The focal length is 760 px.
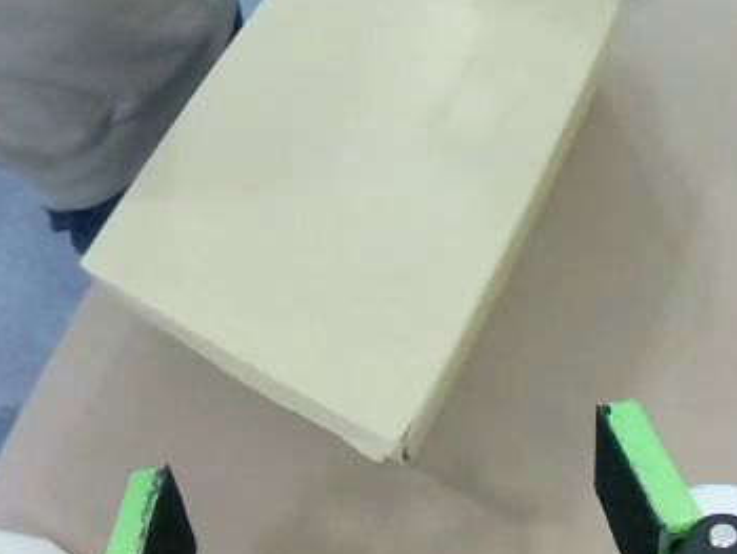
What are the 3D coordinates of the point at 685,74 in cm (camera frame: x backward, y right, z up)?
(-57.7, 26.2, 16.1)

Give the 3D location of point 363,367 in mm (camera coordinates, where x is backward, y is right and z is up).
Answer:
(-400, -3, -48)

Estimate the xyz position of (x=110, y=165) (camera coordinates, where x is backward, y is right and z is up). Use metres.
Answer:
(-0.697, -0.246, 0.104)

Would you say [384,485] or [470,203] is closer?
[470,203]

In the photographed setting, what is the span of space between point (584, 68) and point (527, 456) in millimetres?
254

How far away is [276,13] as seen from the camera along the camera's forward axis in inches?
18.85

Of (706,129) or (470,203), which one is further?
(706,129)

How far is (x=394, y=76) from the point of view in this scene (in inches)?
18.00

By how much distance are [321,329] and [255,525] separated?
173 mm

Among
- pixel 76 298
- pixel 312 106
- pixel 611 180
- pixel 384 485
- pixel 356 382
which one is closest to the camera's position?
pixel 356 382

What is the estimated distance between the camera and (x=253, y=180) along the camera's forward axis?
0.44 m

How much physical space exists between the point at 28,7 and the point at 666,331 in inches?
20.36

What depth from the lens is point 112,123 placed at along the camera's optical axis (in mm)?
656

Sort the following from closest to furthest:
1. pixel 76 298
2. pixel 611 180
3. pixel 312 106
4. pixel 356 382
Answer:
1. pixel 356 382
2. pixel 312 106
3. pixel 611 180
4. pixel 76 298

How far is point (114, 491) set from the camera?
1.675 feet

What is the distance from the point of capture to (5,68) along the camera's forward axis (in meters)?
0.53

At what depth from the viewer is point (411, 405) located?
391 mm

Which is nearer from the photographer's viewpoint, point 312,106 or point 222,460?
point 312,106

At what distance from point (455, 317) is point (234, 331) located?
11.9 cm

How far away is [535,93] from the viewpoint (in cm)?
44.7

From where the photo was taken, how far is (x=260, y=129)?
45.3 centimetres

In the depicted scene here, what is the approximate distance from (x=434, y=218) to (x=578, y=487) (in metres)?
0.21

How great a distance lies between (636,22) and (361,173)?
32.0cm
